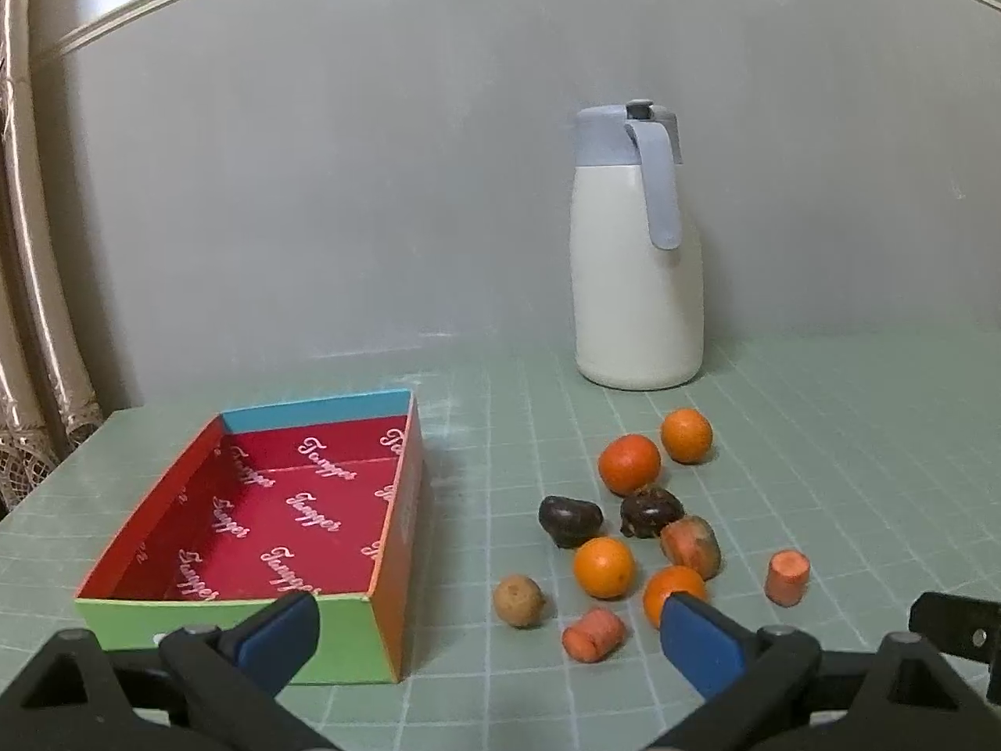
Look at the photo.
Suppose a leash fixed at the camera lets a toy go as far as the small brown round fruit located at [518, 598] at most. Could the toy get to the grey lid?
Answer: No
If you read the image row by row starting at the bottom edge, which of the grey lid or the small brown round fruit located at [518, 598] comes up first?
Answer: The small brown round fruit
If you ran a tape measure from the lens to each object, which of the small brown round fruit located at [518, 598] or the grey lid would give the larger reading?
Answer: The grey lid
